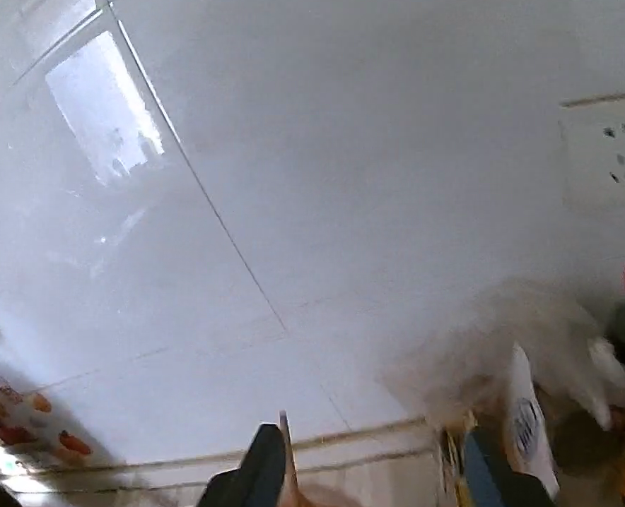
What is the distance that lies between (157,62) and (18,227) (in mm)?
222

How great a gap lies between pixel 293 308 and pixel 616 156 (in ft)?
0.966

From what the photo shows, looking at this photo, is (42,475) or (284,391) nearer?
(284,391)

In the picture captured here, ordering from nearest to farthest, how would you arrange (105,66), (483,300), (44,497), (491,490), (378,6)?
1. (491,490)
2. (378,6)
3. (105,66)
4. (483,300)
5. (44,497)

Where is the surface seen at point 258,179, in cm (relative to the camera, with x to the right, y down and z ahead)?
(-4.0, -5.5, 31.9)

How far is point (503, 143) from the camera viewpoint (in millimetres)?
279

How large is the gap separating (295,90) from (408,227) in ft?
0.432

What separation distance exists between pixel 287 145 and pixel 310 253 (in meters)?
0.091

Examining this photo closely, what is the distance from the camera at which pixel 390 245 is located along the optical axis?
13.19 inches

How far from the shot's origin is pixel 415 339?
381 mm

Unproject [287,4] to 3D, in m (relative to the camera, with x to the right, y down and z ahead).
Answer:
(-0.021, -0.162, 0.250)

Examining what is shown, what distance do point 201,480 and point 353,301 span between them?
14.96 inches

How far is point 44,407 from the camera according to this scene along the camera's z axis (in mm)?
524

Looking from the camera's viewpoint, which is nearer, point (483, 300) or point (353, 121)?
point (353, 121)

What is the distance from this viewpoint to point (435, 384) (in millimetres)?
353

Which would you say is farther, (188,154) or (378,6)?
(188,154)

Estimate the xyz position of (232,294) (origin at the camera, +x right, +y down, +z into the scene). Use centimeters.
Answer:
(-7.1, 3.5, 37.8)

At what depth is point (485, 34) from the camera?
0.795 feet

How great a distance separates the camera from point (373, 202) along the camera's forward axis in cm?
31.9

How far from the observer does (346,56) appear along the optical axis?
0.265m

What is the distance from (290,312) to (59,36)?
1.018 ft

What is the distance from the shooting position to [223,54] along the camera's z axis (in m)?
0.272

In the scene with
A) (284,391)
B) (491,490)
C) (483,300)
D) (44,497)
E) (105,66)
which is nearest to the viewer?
(491,490)
